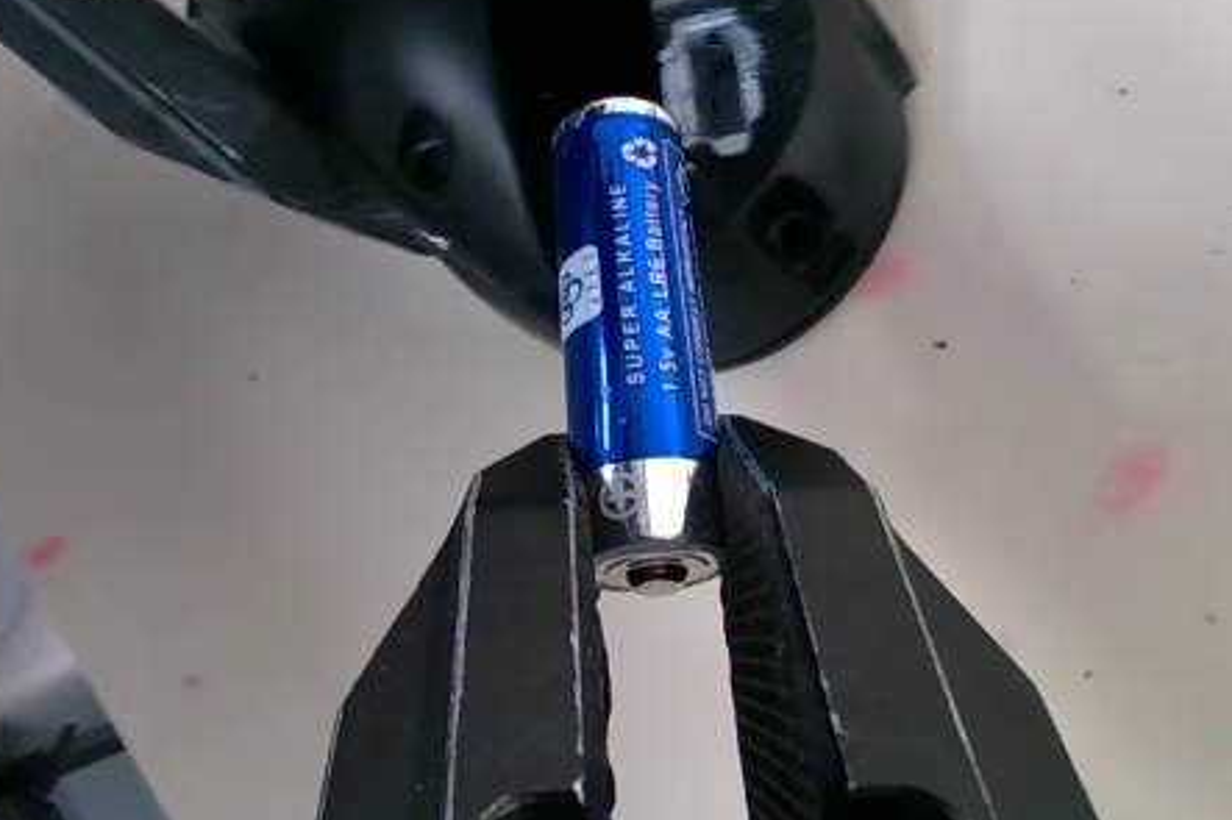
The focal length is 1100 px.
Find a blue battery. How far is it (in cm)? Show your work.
Location: (629, 293)
Opposite edges: (562, 348), (709, 337)
Size in pixels = √((709 − 562)² + (348 − 337)²) = 147 px
Physical size ≈ 1.4 cm
Distance from the camera = focal length × physical size ÷ size in pixels = 1100 × 1.4 ÷ 147 = 10.5 cm
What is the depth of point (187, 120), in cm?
12.9
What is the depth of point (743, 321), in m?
0.132
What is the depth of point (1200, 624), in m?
0.122
